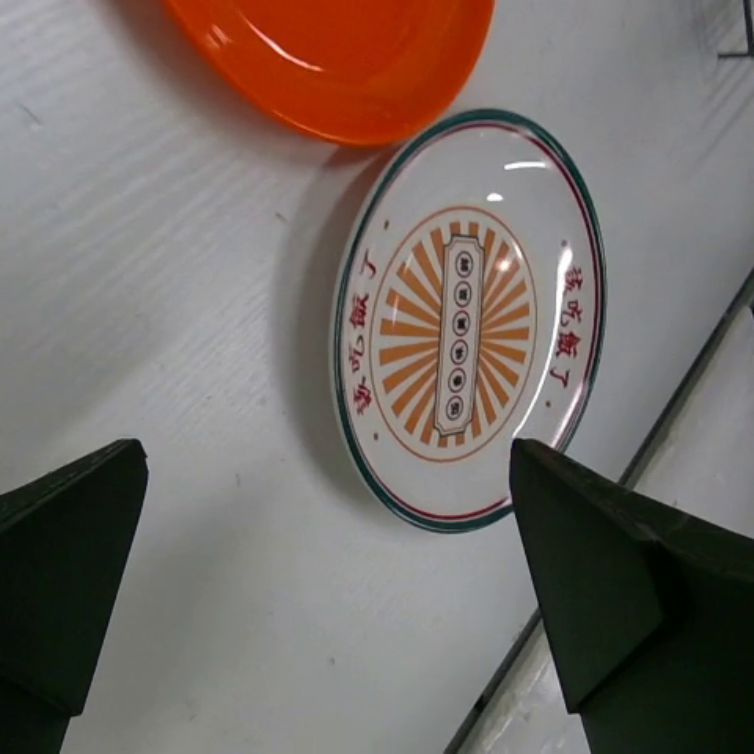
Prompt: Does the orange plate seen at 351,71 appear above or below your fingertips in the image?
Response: In the image, the orange plate seen at 351,71 is above the fingertips.

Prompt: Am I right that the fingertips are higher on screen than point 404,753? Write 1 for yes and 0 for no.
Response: 1.

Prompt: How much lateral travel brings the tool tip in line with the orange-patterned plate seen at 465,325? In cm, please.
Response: From here, 5.9 centimetres to the right.

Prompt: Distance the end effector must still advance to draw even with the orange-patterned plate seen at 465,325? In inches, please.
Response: 4.4 inches along the approach axis.

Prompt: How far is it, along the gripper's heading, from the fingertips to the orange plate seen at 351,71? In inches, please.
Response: The orange plate seen at 351,71: 5.2 inches.

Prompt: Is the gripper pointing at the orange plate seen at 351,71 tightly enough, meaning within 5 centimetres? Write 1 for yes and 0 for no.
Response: 1

